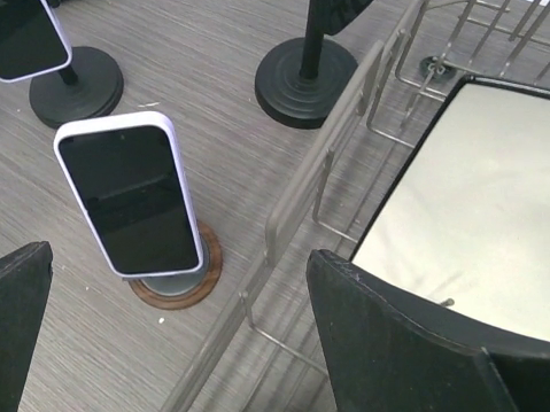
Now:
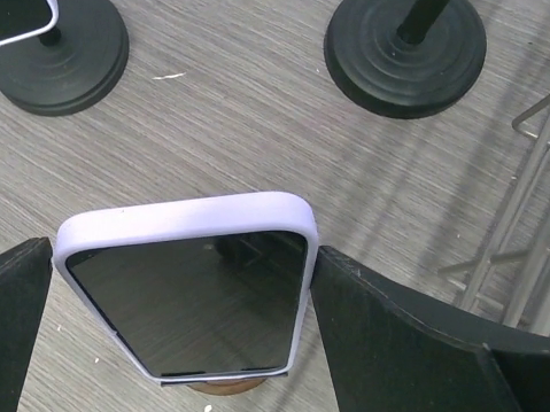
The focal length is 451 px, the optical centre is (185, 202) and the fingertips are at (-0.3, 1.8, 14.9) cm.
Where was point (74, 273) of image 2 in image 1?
[62, 157]
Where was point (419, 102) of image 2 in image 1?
[313, 116]
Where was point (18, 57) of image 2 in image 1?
[49, 92]
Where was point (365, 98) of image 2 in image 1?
[278, 115]
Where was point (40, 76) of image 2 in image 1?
[62, 103]
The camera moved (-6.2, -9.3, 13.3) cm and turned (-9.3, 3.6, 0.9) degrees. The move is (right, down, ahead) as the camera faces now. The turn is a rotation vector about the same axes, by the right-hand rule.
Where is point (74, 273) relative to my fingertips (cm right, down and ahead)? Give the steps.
In image 1: (62, 157)
Lens distortion: small
With the camera's turn undone = (62, 157) rotated by (9.3, -3.6, -0.9) degrees = (25, 82)
Parallax in y = 82 − 273 = -191 px
Pixels from centre = 82 − 202 = -120 px
Depth = (focal length × move down − pixels from centre × move ahead) / parallax = (451 × (-9.3) − (-120) × 13.3) / (-191) = (-4194.3 − (-1596)) / (-191) = -2598.3 / (-191) = 13.6 cm
Right of the camera = (x − centre x) × depth / focal length = (74 − 185) × 13.6 / 451 = -3.3 cm
Down from the camera = (y − centre y) × depth / focal length = (273 − 202) × 13.6 / 451 = 2.1 cm
Offset = (right, down, depth) − fingertips = (-3.3, 2.1, 13.6) − (-0.3, 1.8, 14.9) = (-3.0, 0.3, -1.3) cm
Between the fingers? maybe
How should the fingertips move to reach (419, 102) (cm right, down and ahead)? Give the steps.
In image 1: (313, 116)
Lens distortion: small
With the camera's turn undone = (313, 116) rotated by (9.3, -3.6, -0.9) degrees = (286, 37)
Parallax in x = 286 − 419 = -133 px
Pixels from centre = 286 − 185 = 101 px
Depth = (focal length × move right − pixels from centre × move ahead) / parallax = (451 × (-6.2) − 101 × 13.3) / (-133) = (-2796.2 − 1343.3) / (-133) = -4139.5 / (-133) = 31.1 cm
Right of the camera ≈ 16.3 cm
Down from the camera ≈ -7.0 cm
Offset = (right, down, depth) − fingertips = (16.3, -7.0, 31.1) − (-0.3, 1.8, 14.9) = (16.6, -8.8, 16.2) cm
Between the fingers? no
